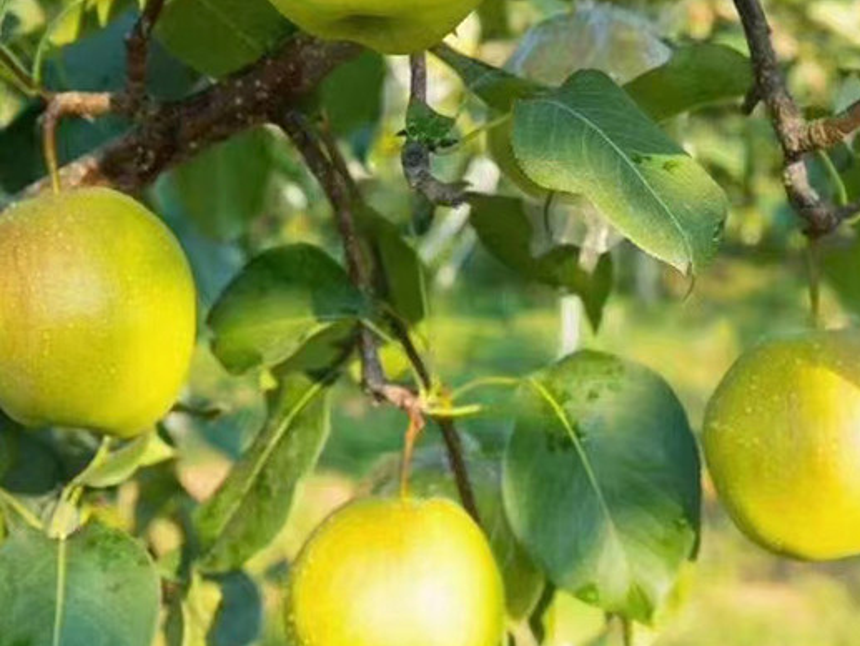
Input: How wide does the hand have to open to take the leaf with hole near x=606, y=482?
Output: 6.3 centimeters
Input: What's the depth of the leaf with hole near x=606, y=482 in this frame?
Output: 81.2 centimeters
